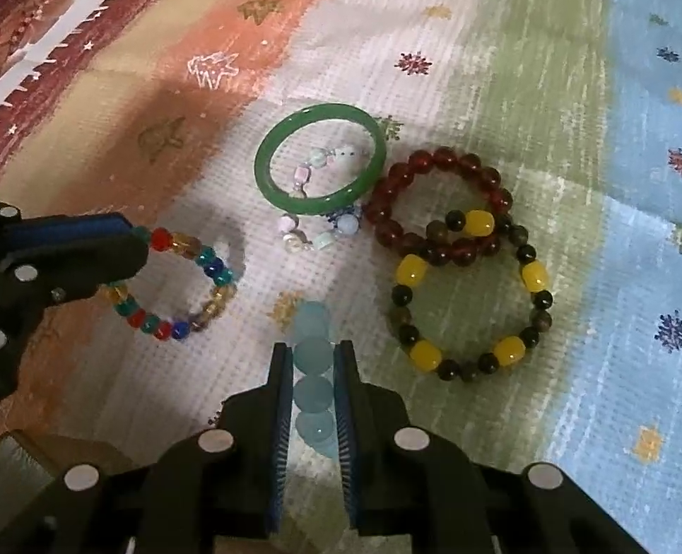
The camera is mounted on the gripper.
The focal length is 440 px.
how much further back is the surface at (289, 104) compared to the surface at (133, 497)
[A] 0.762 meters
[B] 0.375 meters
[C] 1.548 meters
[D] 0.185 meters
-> [D]
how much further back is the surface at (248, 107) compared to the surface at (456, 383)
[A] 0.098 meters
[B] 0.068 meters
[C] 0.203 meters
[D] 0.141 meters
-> [B]
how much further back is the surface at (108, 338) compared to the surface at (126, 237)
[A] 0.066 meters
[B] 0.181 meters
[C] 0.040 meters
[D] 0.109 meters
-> [A]
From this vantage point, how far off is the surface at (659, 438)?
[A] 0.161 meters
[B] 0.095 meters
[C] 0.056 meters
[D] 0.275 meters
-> [A]
